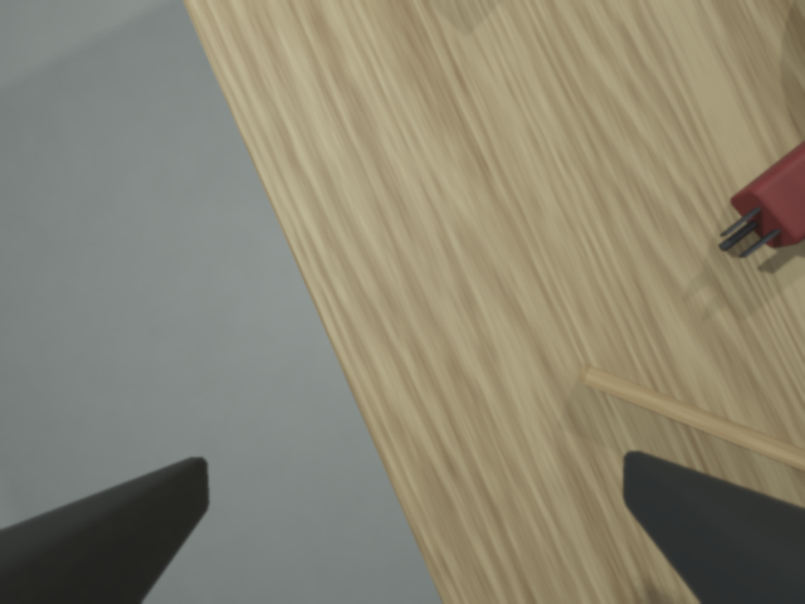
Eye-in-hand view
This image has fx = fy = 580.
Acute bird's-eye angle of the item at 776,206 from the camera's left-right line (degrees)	39
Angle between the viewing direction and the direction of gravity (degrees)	7
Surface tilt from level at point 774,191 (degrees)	1
